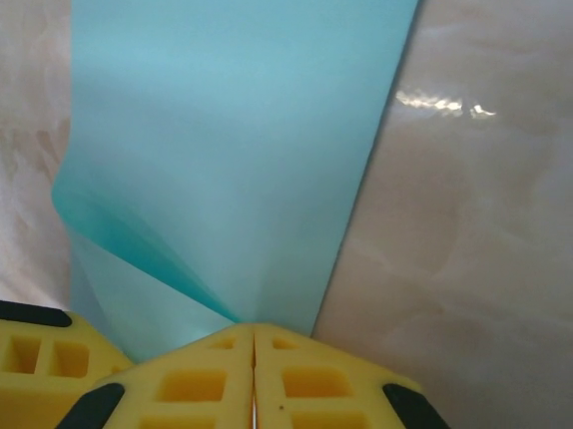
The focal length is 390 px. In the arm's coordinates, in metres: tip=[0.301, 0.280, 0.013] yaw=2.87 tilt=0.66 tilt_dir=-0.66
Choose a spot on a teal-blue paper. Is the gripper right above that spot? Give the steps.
Teal-blue paper: at (235, 70)
Spot straight below the gripper: (264, 335)
Offset right in the image ≈ -0.006 m
Offset up in the image ≈ 0.062 m
Image right, in the arm's axes = (cos(yaw), sin(yaw)) = (cos(2.87), sin(2.87)) = (-0.963, 0.268)
Image up, in the arm's axes = (-sin(yaw), cos(yaw)) = (-0.268, -0.963)
Move = offset right * image right + offset up * image up = -0.006 * (-0.963, 0.268) + 0.062 * (-0.268, -0.963) = (-0.011, -0.061) m
Target = tip + move = (0.301, 0.280) + (-0.011, -0.061) = (0.290, 0.219) m
Length of the move = sqrt((-0.011)^2 + (-0.061)^2) = 0.062 m
Lined up (within 0.02 m)? 0.062 >= 0.02, so no
